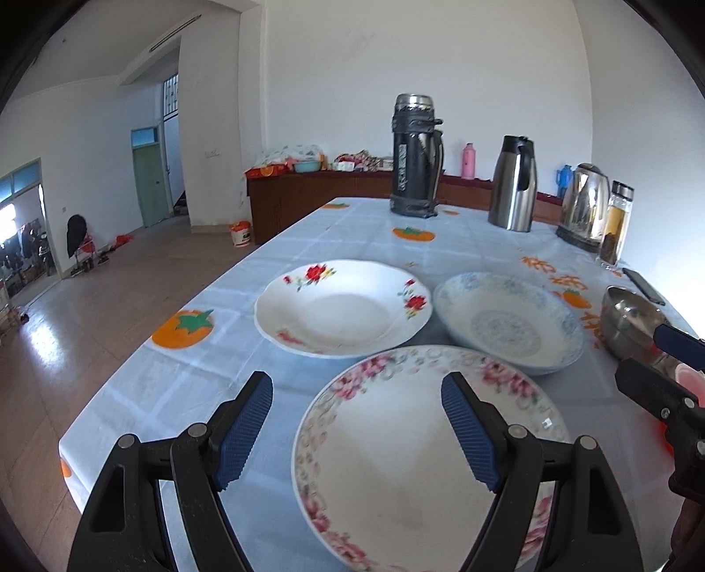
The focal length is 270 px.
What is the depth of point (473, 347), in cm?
20.7
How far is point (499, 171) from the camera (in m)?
0.581
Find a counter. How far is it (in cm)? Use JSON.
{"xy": [132, 396], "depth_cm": 18.1}
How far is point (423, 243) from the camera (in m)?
0.494
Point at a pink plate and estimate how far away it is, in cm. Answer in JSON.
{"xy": [422, 457], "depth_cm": 15.0}
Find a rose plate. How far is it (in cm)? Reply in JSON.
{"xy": [343, 308], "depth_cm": 30.1}
